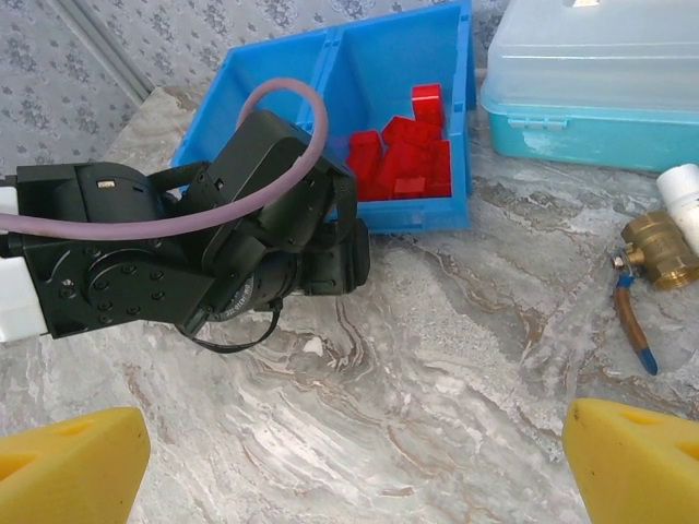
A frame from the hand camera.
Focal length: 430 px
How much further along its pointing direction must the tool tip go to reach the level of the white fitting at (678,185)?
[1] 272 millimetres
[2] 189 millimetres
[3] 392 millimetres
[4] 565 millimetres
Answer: [1] 272 millimetres
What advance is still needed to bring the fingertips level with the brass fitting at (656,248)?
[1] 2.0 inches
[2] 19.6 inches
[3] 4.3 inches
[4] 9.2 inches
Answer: [4] 9.2 inches
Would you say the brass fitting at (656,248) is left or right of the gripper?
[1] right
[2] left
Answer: [1] right
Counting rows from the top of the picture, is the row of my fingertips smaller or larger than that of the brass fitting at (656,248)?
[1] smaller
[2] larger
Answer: [2] larger
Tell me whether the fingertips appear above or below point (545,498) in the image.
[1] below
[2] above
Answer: [2] above
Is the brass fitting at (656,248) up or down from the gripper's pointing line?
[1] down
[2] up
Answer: [1] down
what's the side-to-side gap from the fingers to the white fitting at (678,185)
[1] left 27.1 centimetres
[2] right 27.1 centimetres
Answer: [2] right 27.1 centimetres
